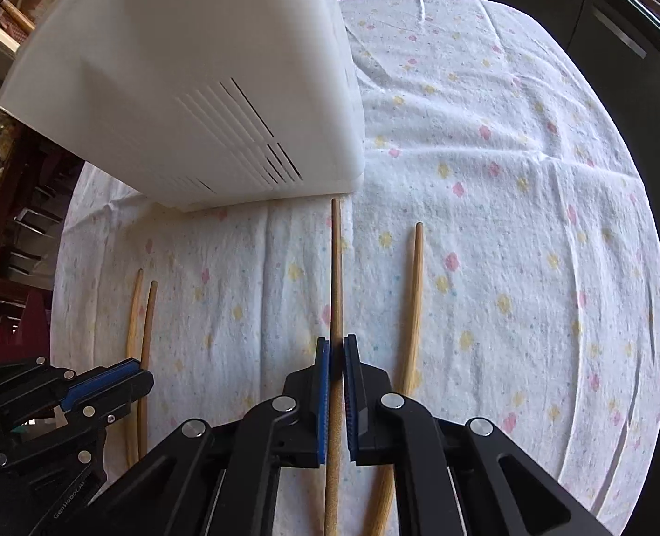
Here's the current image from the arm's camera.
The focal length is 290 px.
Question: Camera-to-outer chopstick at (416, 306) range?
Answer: Approximately 13.6 centimeters

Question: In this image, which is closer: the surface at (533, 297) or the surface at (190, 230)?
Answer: The surface at (533, 297)

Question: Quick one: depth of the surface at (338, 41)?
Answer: Approximately 7.1 centimeters

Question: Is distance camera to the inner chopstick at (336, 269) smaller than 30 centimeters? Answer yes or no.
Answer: Yes

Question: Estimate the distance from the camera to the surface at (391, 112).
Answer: Approximately 16.5 centimeters

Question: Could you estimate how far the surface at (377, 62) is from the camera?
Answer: Approximately 18.2 centimeters

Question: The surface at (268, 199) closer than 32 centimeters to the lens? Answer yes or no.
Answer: Yes

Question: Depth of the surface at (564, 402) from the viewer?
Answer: Approximately 10.3 centimeters

